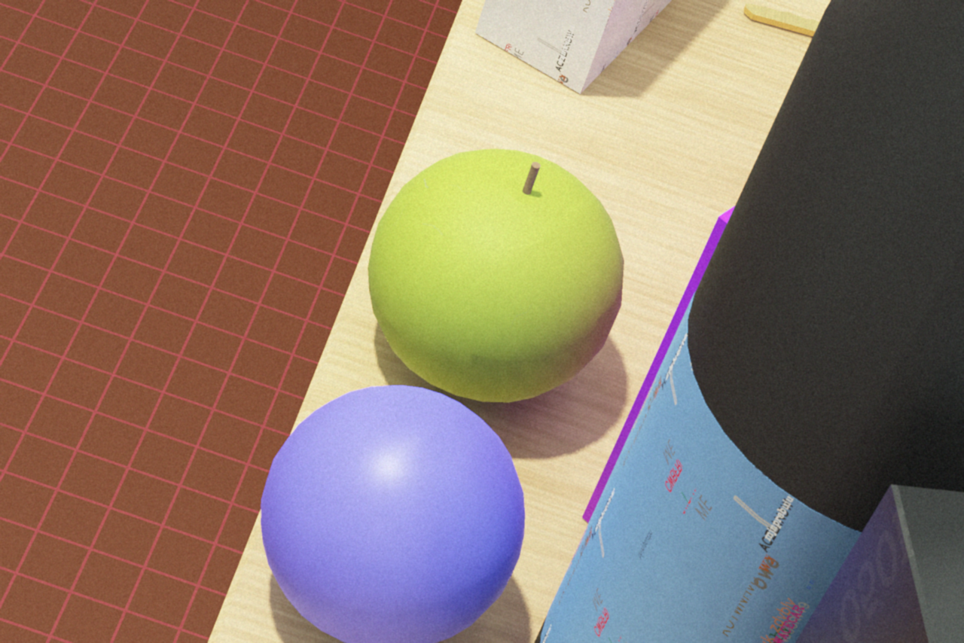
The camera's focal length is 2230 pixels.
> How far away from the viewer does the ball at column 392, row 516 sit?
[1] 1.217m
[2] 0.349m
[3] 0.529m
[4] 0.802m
3
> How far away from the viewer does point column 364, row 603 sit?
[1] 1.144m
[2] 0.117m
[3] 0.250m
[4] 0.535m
4
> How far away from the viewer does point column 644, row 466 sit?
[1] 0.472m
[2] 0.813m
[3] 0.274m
1
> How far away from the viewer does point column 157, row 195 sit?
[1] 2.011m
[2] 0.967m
1
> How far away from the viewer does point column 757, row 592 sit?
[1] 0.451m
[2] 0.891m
1
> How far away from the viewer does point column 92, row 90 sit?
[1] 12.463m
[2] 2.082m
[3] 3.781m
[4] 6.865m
2
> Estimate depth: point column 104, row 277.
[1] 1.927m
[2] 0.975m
1
